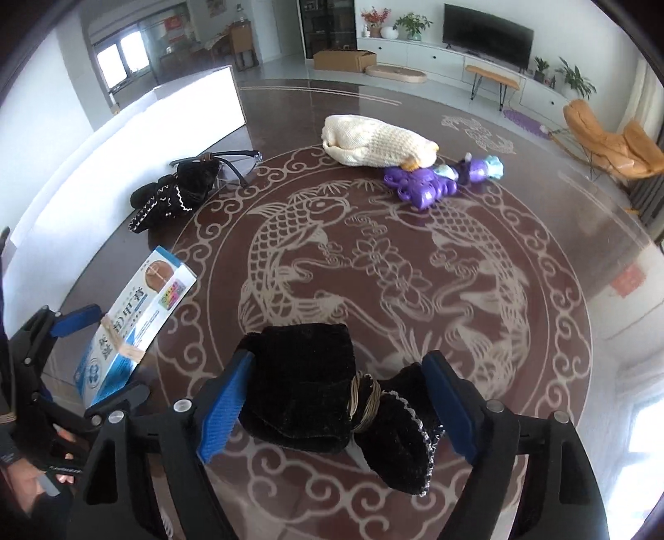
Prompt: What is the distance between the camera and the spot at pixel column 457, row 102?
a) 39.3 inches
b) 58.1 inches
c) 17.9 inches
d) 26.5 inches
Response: b) 58.1 inches

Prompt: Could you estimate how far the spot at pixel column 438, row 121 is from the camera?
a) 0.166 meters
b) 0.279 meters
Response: b) 0.279 meters

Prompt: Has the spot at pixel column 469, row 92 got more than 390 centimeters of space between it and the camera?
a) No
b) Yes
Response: a) No

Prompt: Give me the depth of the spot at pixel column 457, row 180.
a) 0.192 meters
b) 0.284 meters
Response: a) 0.192 meters

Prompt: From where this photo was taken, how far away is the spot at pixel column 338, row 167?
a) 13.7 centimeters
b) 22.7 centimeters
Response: b) 22.7 centimeters

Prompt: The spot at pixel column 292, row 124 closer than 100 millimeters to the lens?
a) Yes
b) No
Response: b) No

